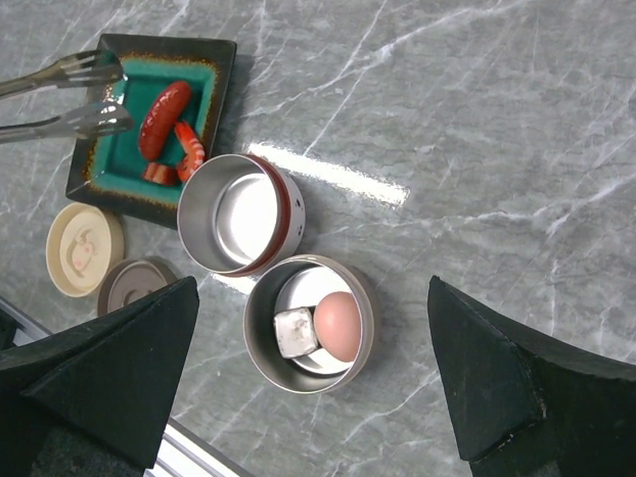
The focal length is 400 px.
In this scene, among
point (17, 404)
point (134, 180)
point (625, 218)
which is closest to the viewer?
point (17, 404)

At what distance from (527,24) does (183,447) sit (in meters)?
0.527

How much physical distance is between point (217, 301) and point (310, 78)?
0.251 meters

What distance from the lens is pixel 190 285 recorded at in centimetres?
14.3

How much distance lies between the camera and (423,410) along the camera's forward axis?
340mm

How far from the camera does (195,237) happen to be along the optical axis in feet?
1.306

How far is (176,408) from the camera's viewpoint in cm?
44.2

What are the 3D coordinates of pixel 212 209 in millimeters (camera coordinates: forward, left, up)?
(421, 110, 30)

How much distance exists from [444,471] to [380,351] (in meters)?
0.109

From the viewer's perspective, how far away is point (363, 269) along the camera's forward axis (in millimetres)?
369

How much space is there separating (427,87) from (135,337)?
1.100 ft

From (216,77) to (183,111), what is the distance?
0.057 m

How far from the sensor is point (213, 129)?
41.9cm

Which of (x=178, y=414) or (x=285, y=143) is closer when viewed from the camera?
(x=285, y=143)

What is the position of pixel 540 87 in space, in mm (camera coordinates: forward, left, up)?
(322, -181, 124)

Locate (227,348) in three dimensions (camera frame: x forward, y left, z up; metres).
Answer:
(0.421, 0.094, -0.115)

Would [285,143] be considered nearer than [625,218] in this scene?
No

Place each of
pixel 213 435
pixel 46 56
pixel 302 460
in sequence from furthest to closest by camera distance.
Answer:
1. pixel 46 56
2. pixel 213 435
3. pixel 302 460

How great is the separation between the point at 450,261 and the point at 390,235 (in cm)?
5.7

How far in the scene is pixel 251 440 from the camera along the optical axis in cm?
40.3

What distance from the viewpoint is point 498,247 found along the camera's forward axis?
326mm

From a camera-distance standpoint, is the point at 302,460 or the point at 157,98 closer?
the point at 302,460

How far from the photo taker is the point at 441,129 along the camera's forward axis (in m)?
0.351
